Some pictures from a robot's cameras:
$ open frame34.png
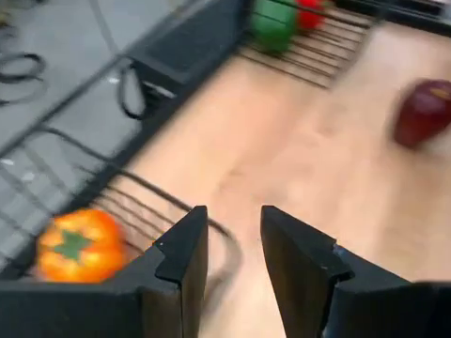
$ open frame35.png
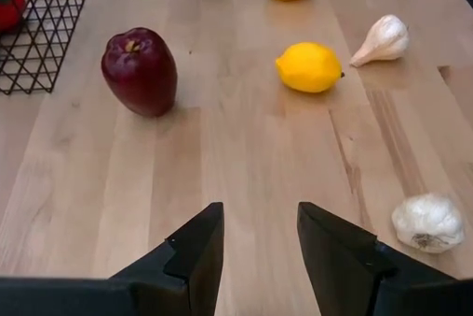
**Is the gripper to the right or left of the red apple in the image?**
Right

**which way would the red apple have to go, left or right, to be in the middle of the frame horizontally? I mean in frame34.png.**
Left

